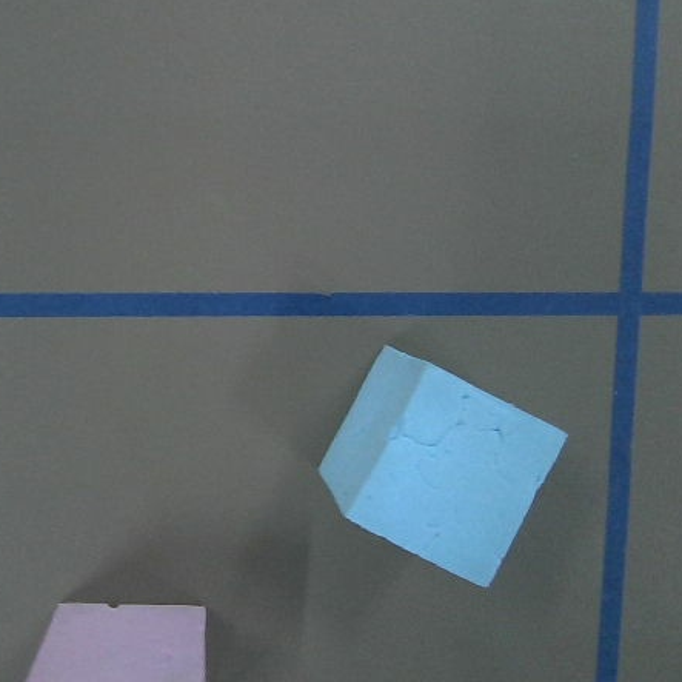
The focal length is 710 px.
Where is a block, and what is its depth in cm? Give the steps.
Location: (434, 465)
Opposite edges: (345, 419), (526, 512)
Span in the image = sqrt((526 - 345)**2 + (512 - 419)**2) = 203 px
Real span ~ 7.7 cm
Depth = focal length * real span / span in the image = 710 * 7.7 / 203 = 26.9 cm
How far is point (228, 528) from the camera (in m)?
0.306
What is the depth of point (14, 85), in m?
0.287
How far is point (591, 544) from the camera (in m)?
0.318
